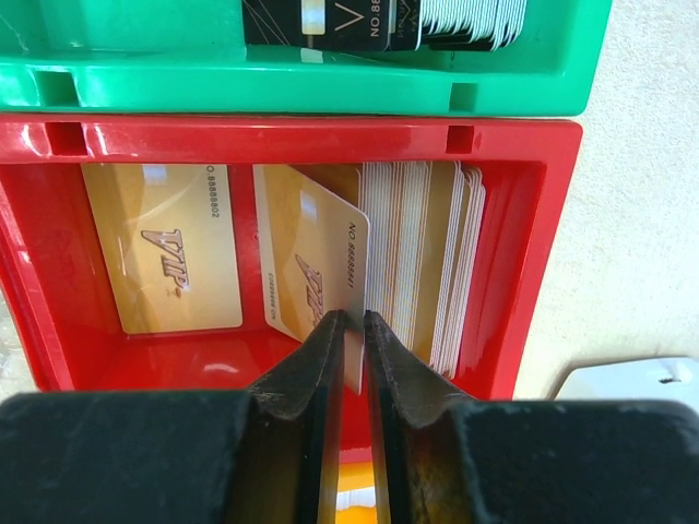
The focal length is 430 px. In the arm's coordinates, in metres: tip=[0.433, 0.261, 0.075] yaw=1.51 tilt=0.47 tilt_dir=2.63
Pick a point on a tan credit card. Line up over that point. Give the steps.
Tan credit card: at (164, 221)
Where the gripper would land: (327, 251)
Gap right in the picture ≈ -0.068 m
Gap up in the picture ≈ 0.021 m
Picture right, in the arm's axes = (cos(yaw), sin(yaw)) = (cos(1.51), sin(1.51)) = (0.061, 0.998)
Picture up, in the arm's axes = (-sin(yaw), cos(yaw)) = (-0.998, 0.061)
Move = gap right * picture right + gap up * picture up = -0.068 * (0.061, 0.998) + 0.021 * (-0.998, 0.061) = (-0.025, -0.067) m
New position = tip + move = (0.433, 0.261) + (-0.025, -0.067) = (0.408, 0.194) m
Distance to move = sqrt((-0.025)^2 + (-0.067)^2) = 0.072 m
Lined up to begin with (within 0.02 m)? 0.072 >= 0.02, so no
